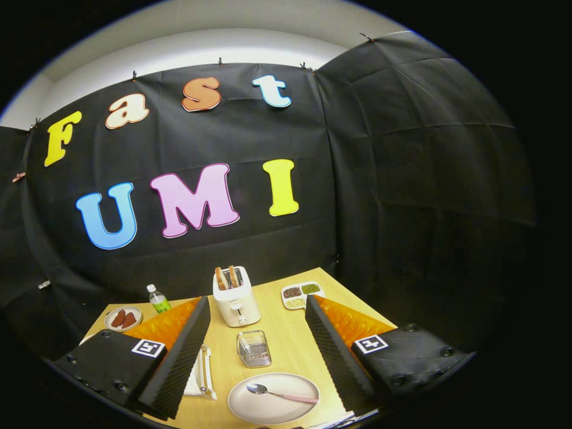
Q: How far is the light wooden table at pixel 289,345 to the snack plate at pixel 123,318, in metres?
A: It comes to 0.656 metres.
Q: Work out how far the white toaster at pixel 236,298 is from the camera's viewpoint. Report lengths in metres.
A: It's 0.494 metres away.
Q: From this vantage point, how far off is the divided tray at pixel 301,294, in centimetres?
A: 68.0 centimetres.
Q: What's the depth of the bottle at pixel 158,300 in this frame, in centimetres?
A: About 47.3 centimetres from the camera.
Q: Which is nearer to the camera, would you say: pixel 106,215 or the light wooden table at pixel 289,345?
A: The light wooden table at pixel 289,345, by the look of it.
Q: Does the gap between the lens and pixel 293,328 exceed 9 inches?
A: yep
